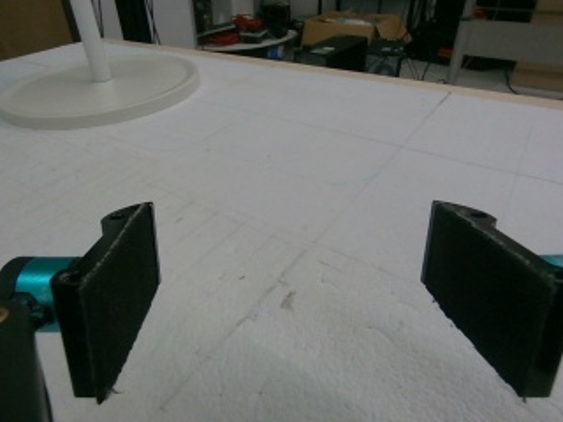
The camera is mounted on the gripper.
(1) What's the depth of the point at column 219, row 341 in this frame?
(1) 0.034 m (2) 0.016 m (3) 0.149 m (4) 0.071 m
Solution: 3
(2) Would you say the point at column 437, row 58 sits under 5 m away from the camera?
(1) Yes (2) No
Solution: 1
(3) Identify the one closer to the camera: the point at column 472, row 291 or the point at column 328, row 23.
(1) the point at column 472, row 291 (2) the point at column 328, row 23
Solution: 1
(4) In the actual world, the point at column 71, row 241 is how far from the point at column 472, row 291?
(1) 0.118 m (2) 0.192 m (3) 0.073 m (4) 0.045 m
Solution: 2
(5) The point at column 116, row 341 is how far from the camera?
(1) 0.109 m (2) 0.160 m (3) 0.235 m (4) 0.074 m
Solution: 4
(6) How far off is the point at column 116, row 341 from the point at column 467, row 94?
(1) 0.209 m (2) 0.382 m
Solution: 2
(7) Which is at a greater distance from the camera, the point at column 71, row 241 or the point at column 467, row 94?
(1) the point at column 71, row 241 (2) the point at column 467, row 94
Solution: 2
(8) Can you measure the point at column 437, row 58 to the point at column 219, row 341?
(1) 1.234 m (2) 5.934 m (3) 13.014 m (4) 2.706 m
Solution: 4
